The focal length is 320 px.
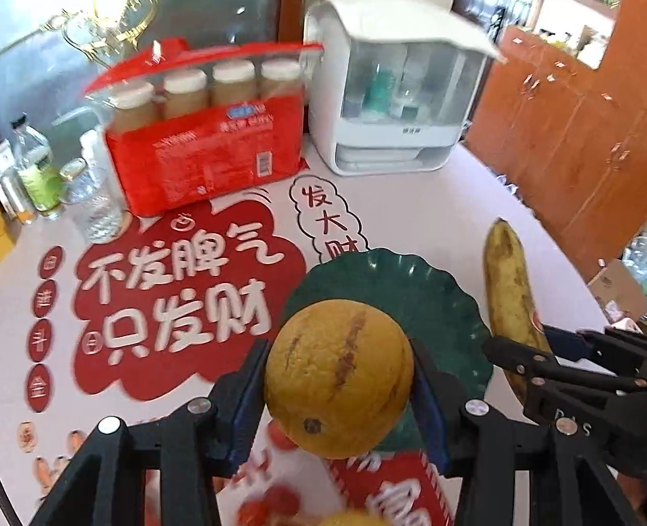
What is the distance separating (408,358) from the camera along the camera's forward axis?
0.313 ft

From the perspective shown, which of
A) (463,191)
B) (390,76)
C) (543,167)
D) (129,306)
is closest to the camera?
(129,306)

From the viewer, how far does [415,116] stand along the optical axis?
0.441 meters

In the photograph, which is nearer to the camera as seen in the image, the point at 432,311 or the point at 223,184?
the point at 432,311

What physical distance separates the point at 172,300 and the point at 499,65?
2218 mm

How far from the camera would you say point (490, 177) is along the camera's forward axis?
580 millimetres

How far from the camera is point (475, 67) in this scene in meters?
0.392

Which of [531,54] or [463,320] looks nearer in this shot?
[463,320]

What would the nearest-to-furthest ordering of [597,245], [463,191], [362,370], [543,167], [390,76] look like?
[362,370] < [390,76] < [463,191] < [597,245] < [543,167]

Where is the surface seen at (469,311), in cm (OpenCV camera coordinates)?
(17.2, 5.7, 34.3)

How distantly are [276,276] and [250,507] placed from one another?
0.260 meters

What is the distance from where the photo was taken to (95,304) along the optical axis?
326 millimetres

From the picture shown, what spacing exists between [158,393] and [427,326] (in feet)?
1.002

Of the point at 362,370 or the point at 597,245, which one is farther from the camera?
the point at 597,245

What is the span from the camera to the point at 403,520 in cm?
21.9

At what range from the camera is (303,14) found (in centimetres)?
41.6

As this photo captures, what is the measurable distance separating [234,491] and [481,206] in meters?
0.562

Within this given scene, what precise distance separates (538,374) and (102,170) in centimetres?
54.3

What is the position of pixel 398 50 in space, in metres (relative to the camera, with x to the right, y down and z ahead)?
(0.103, -0.298, 0.362)

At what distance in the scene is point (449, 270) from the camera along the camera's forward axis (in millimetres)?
413

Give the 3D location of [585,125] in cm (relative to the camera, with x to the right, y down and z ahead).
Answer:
(137.5, -73.7, 111.9)

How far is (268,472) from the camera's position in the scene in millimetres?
243

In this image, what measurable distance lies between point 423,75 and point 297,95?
7.68 inches
